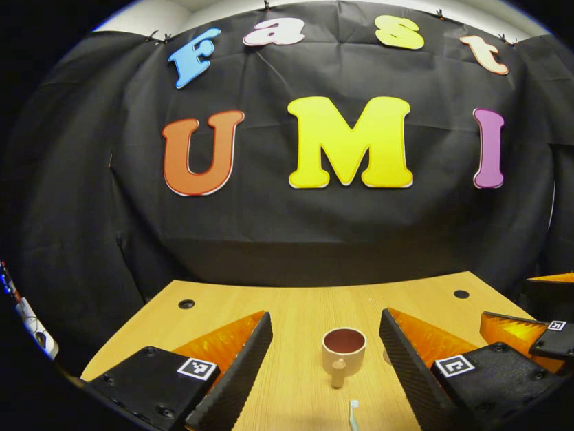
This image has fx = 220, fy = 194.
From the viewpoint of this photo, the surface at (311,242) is 0.575 m away.
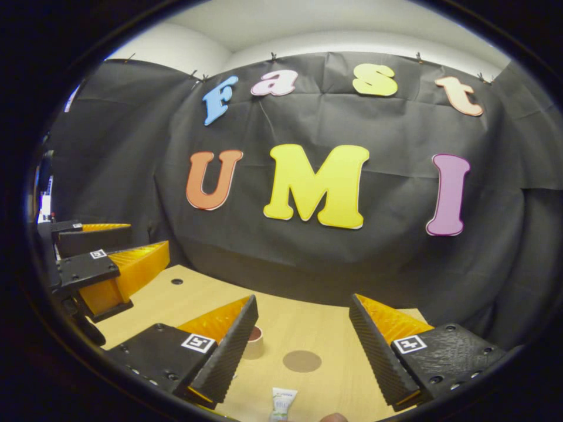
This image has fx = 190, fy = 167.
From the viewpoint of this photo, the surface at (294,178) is 0.689 m away.
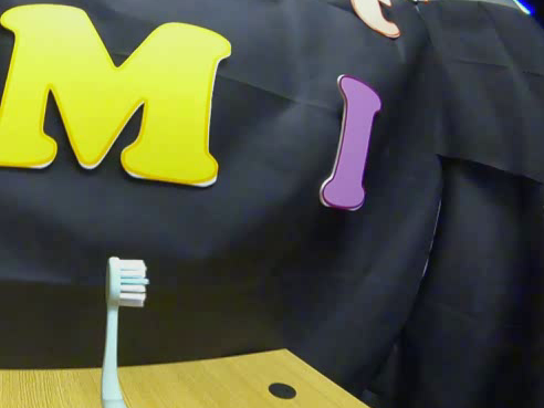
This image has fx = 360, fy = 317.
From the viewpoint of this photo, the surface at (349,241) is 0.750 m away.
